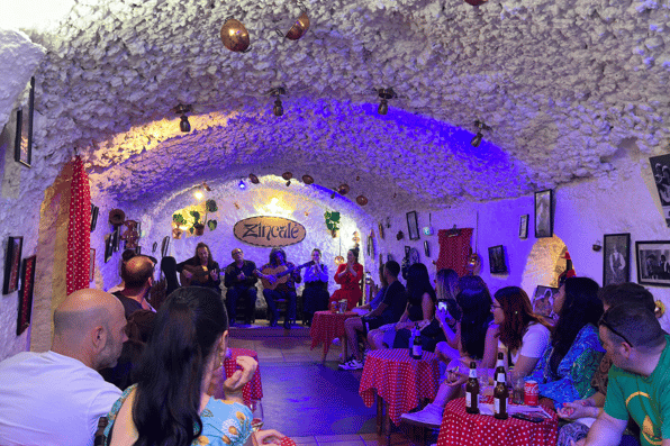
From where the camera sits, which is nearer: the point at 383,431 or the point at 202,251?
the point at 383,431

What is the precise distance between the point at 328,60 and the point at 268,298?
28.1ft

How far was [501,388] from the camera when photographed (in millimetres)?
3007

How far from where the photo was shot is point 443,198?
832cm

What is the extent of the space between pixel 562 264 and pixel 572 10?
4.09m

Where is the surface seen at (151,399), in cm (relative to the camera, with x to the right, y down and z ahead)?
(-50, 49, 167)

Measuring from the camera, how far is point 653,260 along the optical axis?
169 inches

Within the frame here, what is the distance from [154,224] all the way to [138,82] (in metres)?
8.55

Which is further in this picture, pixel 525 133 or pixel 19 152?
pixel 525 133

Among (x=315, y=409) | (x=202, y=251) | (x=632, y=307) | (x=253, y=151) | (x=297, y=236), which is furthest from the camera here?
(x=297, y=236)

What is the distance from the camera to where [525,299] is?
3.92 meters

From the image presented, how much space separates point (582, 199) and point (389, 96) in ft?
6.60

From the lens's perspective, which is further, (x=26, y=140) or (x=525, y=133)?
(x=525, y=133)

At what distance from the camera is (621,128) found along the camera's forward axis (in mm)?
4209

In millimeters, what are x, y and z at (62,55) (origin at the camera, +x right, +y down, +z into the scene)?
(-1430, -882, 3176)

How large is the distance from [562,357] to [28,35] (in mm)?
3372

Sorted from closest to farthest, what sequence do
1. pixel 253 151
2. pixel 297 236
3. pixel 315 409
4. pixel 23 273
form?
pixel 23 273 < pixel 315 409 < pixel 253 151 < pixel 297 236

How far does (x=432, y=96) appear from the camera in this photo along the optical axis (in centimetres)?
483

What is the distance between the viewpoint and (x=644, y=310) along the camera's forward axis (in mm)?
2335

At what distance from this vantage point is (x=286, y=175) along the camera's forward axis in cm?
868

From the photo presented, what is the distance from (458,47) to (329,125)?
2.95 meters

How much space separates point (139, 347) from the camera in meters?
3.30

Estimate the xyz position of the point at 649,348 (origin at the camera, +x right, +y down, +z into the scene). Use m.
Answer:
(1.26, 0.50, 2.32)
